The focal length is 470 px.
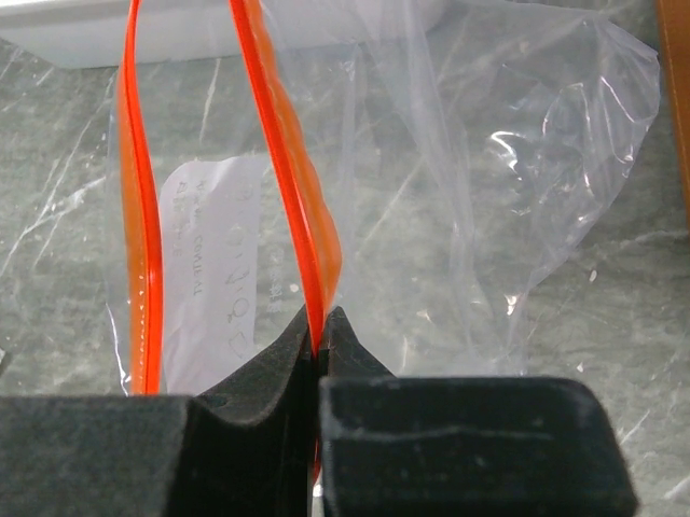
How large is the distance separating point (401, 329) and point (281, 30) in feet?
0.892

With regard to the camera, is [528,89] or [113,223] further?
[113,223]

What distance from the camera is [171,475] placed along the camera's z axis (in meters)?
0.033

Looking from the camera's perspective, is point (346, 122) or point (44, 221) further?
point (44, 221)

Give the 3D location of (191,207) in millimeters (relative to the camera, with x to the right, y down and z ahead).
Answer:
(-134, -45, 406)

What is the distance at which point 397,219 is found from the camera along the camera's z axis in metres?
0.374

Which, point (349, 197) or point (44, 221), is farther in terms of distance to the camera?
point (44, 221)

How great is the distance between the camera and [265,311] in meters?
0.387

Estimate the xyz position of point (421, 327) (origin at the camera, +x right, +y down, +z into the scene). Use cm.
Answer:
(5.8, 5.4, 36.2)

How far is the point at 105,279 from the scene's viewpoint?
420mm

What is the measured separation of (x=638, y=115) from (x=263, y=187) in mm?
297

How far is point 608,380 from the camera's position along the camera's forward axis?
33.2 cm

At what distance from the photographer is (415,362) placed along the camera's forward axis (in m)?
0.360

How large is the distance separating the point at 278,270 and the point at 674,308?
29.4 centimetres

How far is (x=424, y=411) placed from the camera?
0.110 feet

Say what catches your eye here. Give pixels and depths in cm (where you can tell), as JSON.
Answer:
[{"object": "clear zip-top bag", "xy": [479, 183]}, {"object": "white label", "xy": [215, 259], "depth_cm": 39.6}]

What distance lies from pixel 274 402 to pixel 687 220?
14.46 inches

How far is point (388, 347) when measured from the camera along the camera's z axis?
36.5 centimetres
